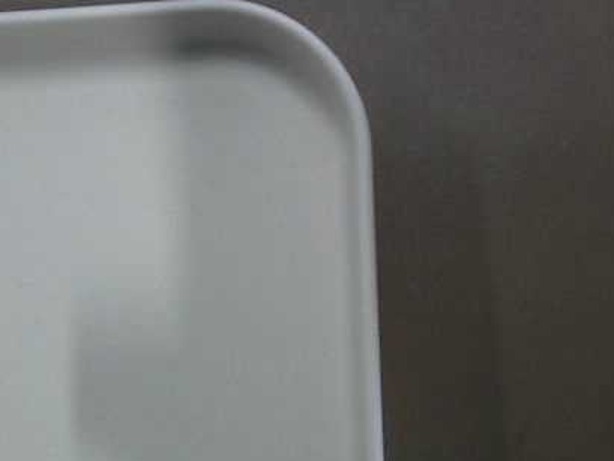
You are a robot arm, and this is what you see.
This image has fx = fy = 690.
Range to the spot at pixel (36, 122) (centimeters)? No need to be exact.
19 centimetres.
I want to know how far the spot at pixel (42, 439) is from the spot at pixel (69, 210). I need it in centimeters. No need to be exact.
6 centimetres.
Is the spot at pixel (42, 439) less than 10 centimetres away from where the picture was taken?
No.
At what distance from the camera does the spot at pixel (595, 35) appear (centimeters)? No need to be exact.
18 centimetres.
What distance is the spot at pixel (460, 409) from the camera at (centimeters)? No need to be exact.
18 centimetres.
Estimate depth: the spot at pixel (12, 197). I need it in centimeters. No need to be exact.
19 centimetres.
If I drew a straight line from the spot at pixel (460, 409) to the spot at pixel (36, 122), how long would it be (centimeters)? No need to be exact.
14 centimetres.
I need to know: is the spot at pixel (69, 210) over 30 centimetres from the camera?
No.
